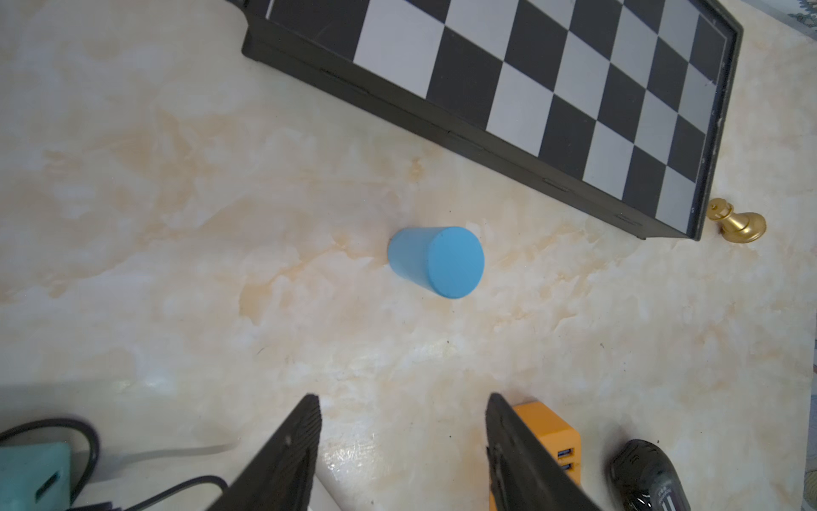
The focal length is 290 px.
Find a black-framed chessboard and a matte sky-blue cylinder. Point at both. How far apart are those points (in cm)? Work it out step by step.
Black-framed chessboard: pixel (530, 80), depth: about 15.7 cm
Matte sky-blue cylinder: pixel (435, 261), depth: about 12.0 cm
Gap in the image plane: about 10.7 cm
Depth gap = 15.7 - 12.0 = 3.7 cm
Total distance = sqrt(gap in the image plane^2 + depth gap^2) = sqrt(10.7^2 + 3.7^2) = 11.3 cm
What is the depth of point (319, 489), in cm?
16.5
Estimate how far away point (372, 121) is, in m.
0.167
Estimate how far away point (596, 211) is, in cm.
21.3
